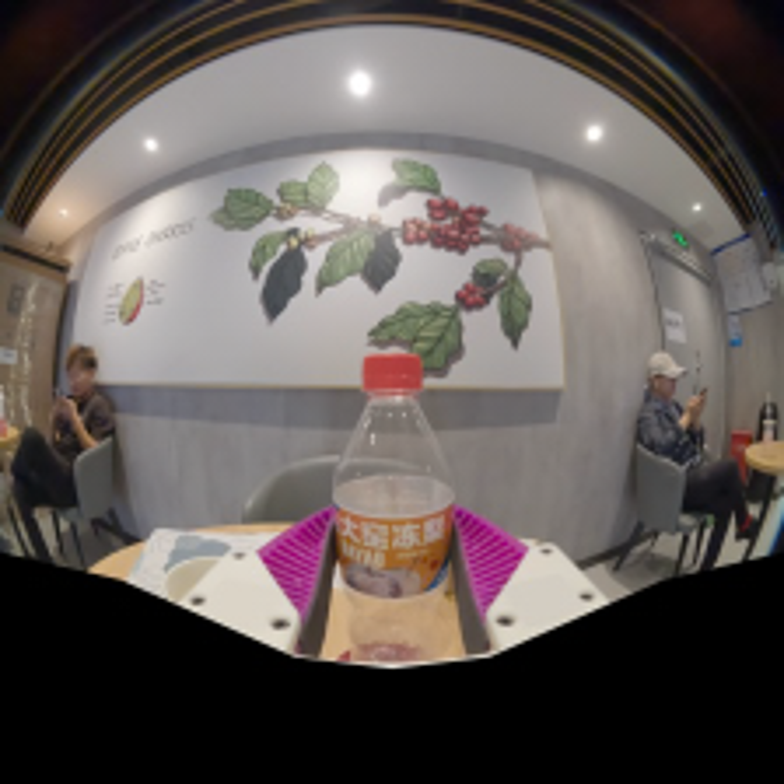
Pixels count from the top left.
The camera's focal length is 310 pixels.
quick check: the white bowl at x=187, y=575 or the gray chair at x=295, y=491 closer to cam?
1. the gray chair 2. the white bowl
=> 2. the white bowl
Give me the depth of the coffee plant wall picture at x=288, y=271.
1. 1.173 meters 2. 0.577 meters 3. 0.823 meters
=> 1. 1.173 meters
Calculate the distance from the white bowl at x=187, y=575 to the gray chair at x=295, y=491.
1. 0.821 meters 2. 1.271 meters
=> 1. 0.821 meters
